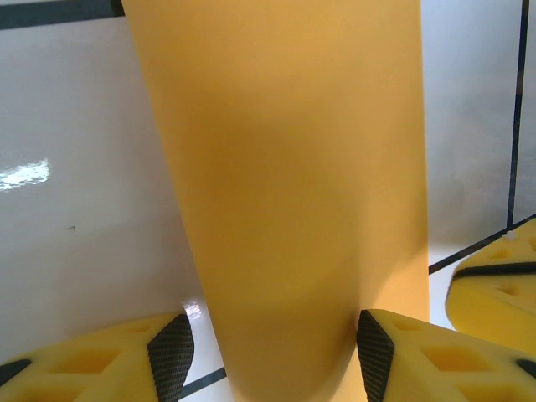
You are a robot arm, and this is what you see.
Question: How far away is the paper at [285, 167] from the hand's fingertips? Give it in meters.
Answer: 0.044 meters, roughly.

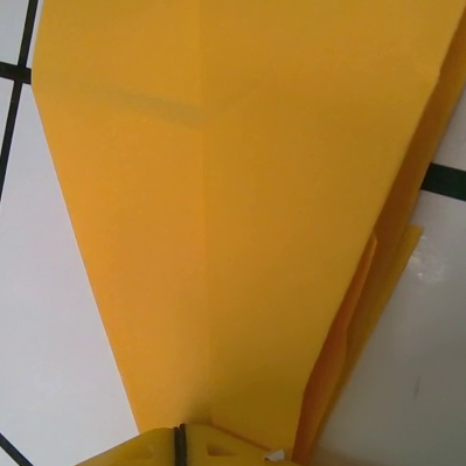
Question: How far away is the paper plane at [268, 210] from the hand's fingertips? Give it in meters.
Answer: 0.051 meters, roughly.

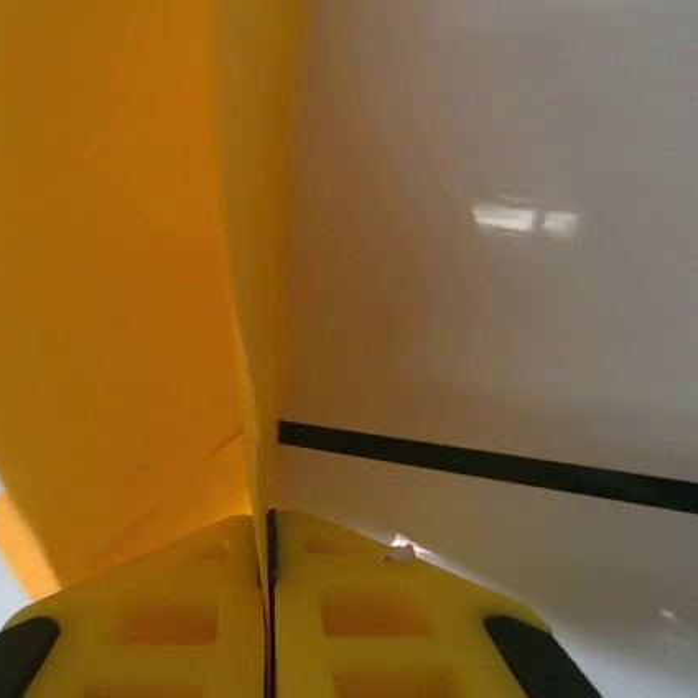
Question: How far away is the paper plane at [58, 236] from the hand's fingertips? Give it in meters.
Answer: 0.063 meters, roughly.

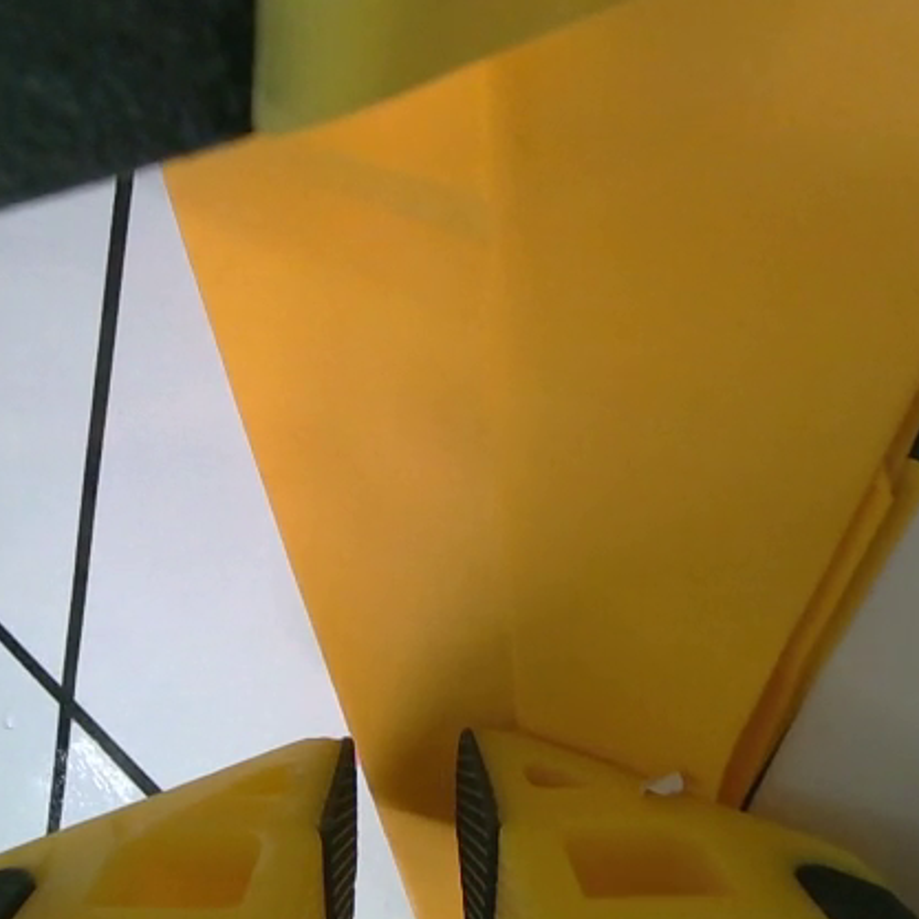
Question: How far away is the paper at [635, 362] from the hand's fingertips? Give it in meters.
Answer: 0.050 meters, roughly.

